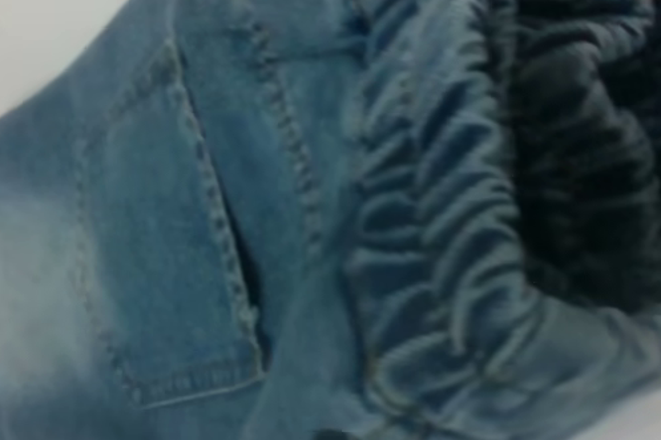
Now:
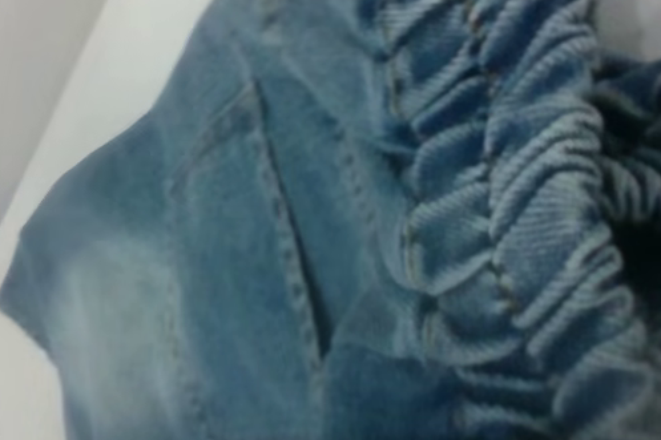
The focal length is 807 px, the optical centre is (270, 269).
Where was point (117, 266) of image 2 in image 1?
[26, 229]
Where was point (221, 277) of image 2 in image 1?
[139, 225]
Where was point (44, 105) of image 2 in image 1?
out of view
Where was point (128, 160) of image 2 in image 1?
[35, 125]
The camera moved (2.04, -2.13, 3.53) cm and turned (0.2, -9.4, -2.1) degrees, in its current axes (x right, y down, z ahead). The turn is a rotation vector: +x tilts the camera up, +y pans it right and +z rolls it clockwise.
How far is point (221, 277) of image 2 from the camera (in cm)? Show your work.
Same point in image 1: (139, 225)
Lens distortion: small
Without the rotation = (139, 225) rotated by (-0.2, 9.4, 2.1) degrees = (274, 226)
Disparity in x = 274 - 221 = 53 px
Pixels from centre = 274 - 270 = 4 px
Depth = (focal length * move right - pixels from centre * move ahead) / disparity = (807 * 2.04 - 4 * 3.53) / 53 = (1646.28 - 14.12) / 53 = 1632.16 / 53 = 30.8 cm
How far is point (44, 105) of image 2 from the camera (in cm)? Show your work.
Same point in image 1: out of view, so can't triangulate
Depth by eye ≈ 64.2 cm
